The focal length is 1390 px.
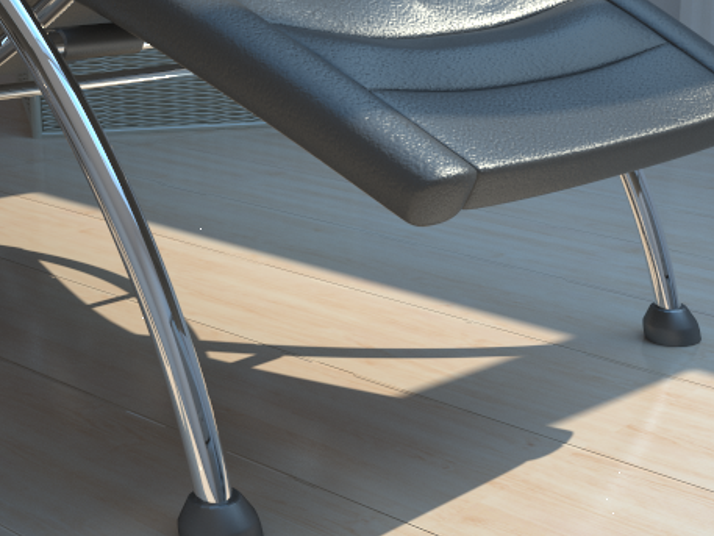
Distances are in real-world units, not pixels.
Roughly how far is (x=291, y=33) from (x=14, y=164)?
170 cm

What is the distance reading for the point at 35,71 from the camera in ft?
4.20

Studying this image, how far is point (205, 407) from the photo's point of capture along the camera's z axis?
123 cm

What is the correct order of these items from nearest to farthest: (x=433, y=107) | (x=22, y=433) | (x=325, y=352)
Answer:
(x=433, y=107)
(x=22, y=433)
(x=325, y=352)

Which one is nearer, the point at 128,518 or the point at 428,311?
the point at 128,518

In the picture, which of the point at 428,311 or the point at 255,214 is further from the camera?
the point at 255,214

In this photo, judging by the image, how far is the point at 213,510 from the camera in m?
1.23

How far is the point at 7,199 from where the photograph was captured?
8.34ft

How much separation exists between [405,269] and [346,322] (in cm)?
27

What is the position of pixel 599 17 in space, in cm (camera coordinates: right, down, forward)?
(27, -28, 154)

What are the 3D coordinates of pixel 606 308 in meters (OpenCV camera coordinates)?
(0.35, 0.06, 1.90)

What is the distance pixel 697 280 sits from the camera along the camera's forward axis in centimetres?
203

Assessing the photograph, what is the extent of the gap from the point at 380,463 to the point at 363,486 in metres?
0.06

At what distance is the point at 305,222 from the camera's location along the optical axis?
237cm

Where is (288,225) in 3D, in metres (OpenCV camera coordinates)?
(-0.11, -0.07, 2.35)

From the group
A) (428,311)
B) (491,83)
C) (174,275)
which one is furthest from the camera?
(174,275)

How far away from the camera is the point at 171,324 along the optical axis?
1231mm

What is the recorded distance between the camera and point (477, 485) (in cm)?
136

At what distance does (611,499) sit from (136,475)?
18.4 inches

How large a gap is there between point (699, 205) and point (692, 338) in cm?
79

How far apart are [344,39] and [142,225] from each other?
0.25m

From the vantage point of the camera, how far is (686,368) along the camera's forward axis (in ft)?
5.48
